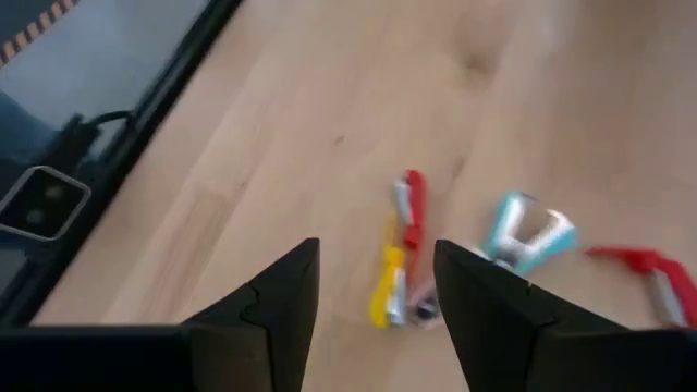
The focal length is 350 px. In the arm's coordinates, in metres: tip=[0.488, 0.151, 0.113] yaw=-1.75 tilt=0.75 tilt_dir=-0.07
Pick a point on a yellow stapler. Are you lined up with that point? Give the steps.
Yellow stapler: at (388, 290)
Where the gripper would land, going straight down: (384, 297)
Gap right in the picture: about 0.002 m
Gap up in the picture: about 0.004 m
Picture right, in the arm's axes = (cos(yaw), sin(yaw)) = (cos(-1.75), sin(-1.75)) = (-0.178, -0.984)
Picture up, in the arm's axes = (-sin(yaw), cos(yaw)) = (0.984, -0.178)
Move = gap right * picture right + gap up * picture up = 0.002 * (-0.178, -0.984) + 0.004 * (0.984, -0.178) = (0.004, -0.003) m
Goal = tip + move = (0.488, 0.151) + (0.004, -0.003) = (0.492, 0.148) m
Distance to move = sqrt(0.004^2 + (-0.003)^2) = 0.005 m
Lined up (within 0.02 m)? 0.005 < 0.02, so yes
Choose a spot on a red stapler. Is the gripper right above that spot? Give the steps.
Red stapler: at (412, 217)
Where the gripper would land, going straight down: (384, 297)
Gap right in the picture: about 0.020 m
Gap up in the picture: about 0.049 m
Picture right, in the arm's axes = (cos(yaw), sin(yaw)) = (cos(-1.75), sin(-1.75)) = (-0.178, -0.984)
Picture up, in the arm's axes = (-sin(yaw), cos(yaw)) = (0.984, -0.178)
Move = gap right * picture right + gap up * picture up = 0.020 * (-0.178, -0.984) + 0.049 * (0.984, -0.178) = (0.045, -0.028) m
Goal = tip + move = (0.488, 0.151) + (0.045, -0.028) = (0.533, 0.123) m
Distance to move = sqrt(0.045^2 + (-0.028)^2) = 0.053 m
Lined up (within 0.02 m)? 0.053 >= 0.02, so no
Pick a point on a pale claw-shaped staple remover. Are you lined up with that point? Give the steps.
Pale claw-shaped staple remover: at (530, 253)
Where the gripper would land, going straight down: (384, 297)
Gap right in the picture: about 0.087 m
Gap up in the picture: about 0.024 m
Picture right, in the arm's axes = (cos(yaw), sin(yaw)) = (cos(-1.75), sin(-1.75)) = (-0.178, -0.984)
Picture up, in the arm's axes = (-sin(yaw), cos(yaw)) = (0.984, -0.178)
Move = gap right * picture right + gap up * picture up = 0.087 * (-0.178, -0.984) + 0.024 * (0.984, -0.178) = (0.008, -0.090) m
Goal = tip + move = (0.488, 0.151) + (0.008, -0.090) = (0.496, 0.061) m
Distance to move = sqrt(0.008^2 + (-0.090)^2) = 0.090 m
Lined up (within 0.02 m)? 0.090 >= 0.02, so no
